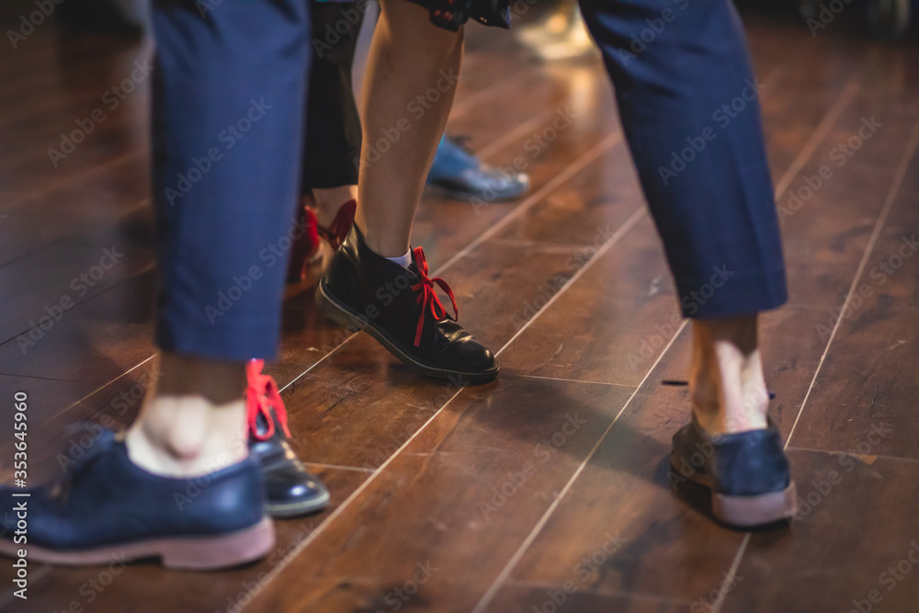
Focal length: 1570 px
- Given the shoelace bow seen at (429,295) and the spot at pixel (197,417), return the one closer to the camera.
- the spot at pixel (197,417)
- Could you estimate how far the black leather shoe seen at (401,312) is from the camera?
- 1.96 m
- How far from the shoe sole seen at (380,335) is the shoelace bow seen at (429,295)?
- 0.09 m
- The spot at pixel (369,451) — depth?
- 1.75 m
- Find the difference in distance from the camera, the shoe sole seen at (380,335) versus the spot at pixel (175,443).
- 0.46 m
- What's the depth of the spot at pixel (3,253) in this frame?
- 2.33 m
